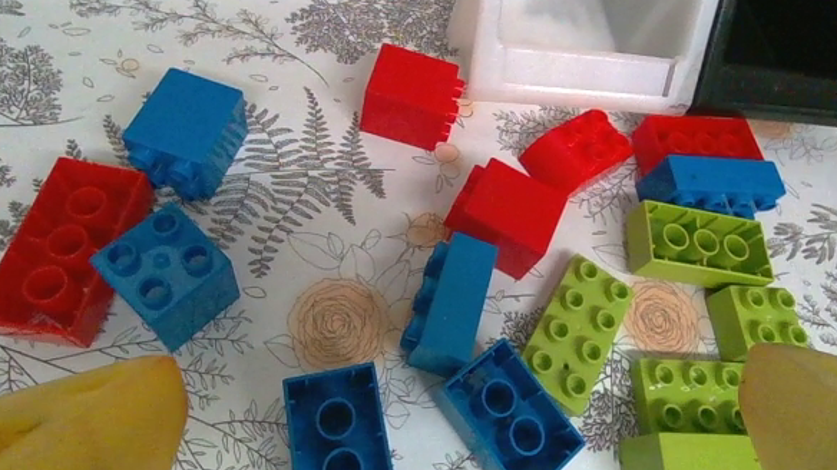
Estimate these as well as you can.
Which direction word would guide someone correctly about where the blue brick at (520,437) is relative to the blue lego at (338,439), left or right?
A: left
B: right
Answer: B
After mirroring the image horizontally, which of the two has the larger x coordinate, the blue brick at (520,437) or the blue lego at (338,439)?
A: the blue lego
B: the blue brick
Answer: A
